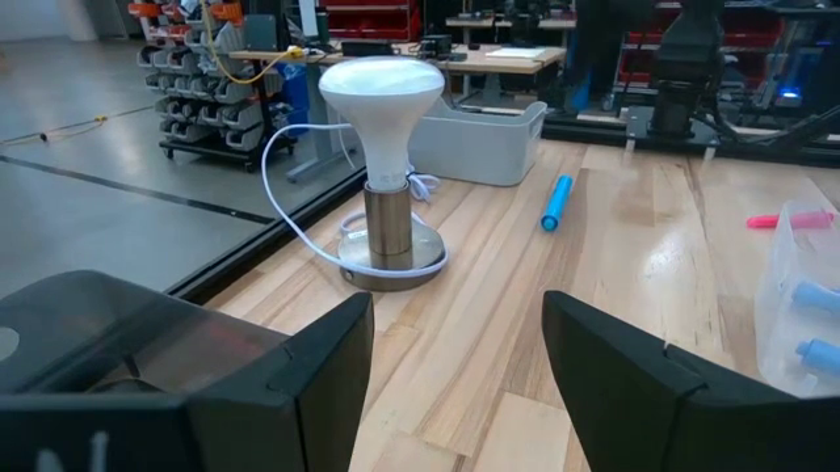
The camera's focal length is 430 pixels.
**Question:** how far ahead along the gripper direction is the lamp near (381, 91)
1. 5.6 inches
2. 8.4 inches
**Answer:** 2

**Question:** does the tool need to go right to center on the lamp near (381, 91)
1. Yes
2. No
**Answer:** 2

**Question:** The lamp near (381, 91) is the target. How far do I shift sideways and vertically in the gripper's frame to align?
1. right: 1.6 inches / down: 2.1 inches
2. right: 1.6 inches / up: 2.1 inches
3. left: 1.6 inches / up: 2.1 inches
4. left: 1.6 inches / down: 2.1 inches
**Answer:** 3

